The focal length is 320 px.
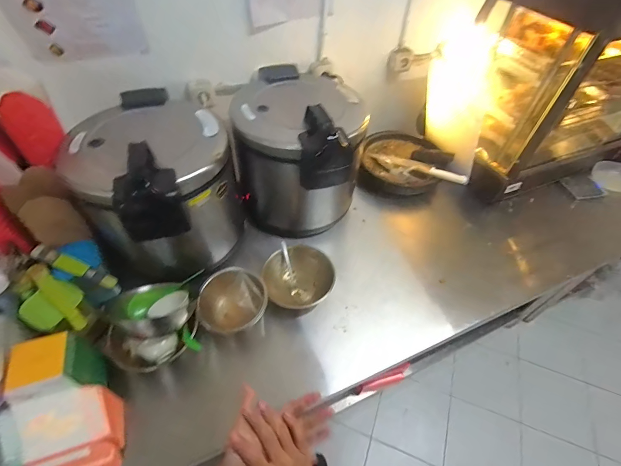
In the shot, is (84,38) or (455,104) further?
(455,104)

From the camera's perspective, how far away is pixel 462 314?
86.7 cm

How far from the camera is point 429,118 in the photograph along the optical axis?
3.814 feet

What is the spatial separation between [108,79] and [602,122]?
1684 millimetres

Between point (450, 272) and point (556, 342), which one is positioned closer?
point (450, 272)

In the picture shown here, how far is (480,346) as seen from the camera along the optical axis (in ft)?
5.226

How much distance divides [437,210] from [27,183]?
3.822 ft

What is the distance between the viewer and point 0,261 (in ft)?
2.329

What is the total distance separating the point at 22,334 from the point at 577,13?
1.479 m

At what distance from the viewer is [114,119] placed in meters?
0.779

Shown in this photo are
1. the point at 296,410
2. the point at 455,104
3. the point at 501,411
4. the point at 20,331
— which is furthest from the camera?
the point at 501,411

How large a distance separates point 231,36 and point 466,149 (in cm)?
87.2

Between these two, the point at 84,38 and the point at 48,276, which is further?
the point at 84,38

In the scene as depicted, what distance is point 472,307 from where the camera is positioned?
878 millimetres

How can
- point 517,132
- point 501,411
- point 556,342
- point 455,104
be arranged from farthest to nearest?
point 556,342, point 501,411, point 455,104, point 517,132

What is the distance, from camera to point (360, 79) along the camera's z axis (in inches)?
50.50

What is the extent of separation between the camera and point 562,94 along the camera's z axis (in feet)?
2.737

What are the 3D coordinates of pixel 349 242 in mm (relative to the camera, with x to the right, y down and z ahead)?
(126, 30, 1028)

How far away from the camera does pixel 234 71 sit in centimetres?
109.4

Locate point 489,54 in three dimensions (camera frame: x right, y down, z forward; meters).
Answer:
(0.555, -0.553, 0.988)

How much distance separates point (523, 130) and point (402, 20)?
1.960 feet

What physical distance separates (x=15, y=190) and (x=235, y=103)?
0.525 metres

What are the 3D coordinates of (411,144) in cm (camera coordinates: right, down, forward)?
(39.7, -34.8, 125.2)
